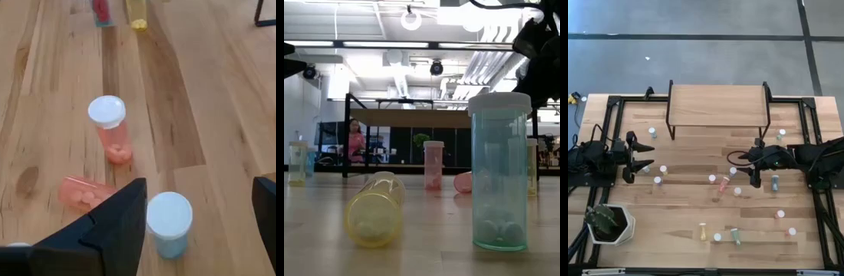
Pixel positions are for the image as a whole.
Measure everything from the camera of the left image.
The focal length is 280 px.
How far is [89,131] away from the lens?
10.81 inches

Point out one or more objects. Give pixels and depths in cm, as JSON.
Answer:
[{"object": "white-capped blue bottle", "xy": [170, 223], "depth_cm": 14.9}, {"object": "pink bottle", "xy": [110, 127], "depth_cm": 20.4}]

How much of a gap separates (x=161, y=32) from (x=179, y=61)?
64mm

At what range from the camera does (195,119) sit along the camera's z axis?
269 mm

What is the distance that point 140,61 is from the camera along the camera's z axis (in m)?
0.331

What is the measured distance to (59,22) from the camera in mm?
395

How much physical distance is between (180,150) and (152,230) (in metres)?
0.112

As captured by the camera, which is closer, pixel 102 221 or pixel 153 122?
pixel 102 221

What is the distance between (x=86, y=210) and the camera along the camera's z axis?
22.6cm

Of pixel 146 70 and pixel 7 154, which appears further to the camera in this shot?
pixel 146 70

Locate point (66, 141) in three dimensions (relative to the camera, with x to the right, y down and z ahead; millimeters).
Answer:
(-65, 4, 270)

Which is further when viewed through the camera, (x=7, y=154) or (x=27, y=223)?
(x=7, y=154)

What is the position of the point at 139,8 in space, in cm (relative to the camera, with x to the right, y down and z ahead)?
(0.3, -16.1, 35.0)

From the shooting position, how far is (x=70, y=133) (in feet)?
0.904

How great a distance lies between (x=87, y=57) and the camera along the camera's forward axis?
0.343m

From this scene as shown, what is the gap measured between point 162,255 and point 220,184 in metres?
0.075

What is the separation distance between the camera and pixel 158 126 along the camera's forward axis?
26.9 cm

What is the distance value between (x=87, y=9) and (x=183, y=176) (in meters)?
0.298
